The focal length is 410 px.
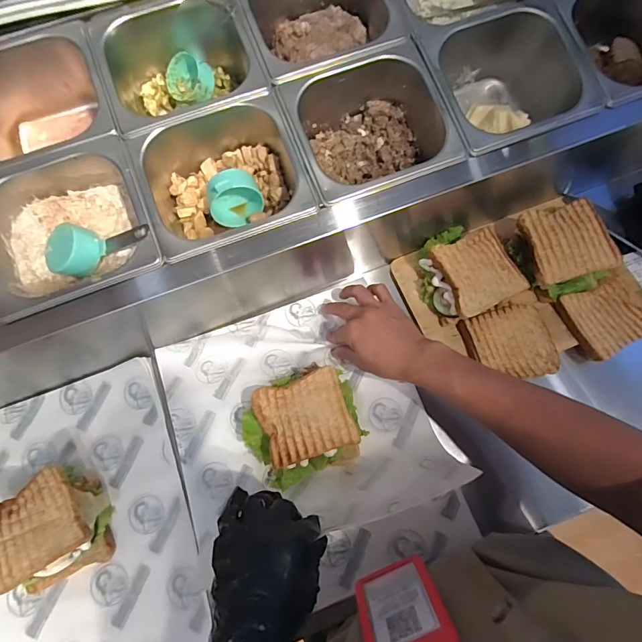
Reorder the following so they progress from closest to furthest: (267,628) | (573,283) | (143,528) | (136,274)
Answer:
(267,628) → (136,274) → (143,528) → (573,283)

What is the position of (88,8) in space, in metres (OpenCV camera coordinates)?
(-0.274, -0.369, 0.478)

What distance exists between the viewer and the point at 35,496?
44.2 cm

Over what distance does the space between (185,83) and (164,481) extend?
1.686 feet

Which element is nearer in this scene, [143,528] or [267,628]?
[267,628]

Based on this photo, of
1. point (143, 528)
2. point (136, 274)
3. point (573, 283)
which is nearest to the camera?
point (136, 274)

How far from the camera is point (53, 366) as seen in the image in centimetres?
53.8

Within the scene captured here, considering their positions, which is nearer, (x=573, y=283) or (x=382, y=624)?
(x=382, y=624)

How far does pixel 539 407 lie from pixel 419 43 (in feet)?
1.37

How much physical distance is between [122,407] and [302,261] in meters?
0.31

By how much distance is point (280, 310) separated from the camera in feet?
1.84

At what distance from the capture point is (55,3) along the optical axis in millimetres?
476

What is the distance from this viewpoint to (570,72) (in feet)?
1.57

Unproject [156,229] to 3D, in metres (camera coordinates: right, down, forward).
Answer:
(-0.173, -0.096, 0.425)

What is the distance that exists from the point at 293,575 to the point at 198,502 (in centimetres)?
20.0

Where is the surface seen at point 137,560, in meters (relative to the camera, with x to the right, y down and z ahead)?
(-0.212, 0.276, 0.467)

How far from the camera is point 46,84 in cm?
51.3

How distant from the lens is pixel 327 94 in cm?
51.7

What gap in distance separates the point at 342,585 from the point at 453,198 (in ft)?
1.65

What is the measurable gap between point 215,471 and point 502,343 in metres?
0.39

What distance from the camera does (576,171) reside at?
64.3 cm

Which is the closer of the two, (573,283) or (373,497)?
(373,497)

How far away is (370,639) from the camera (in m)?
0.32
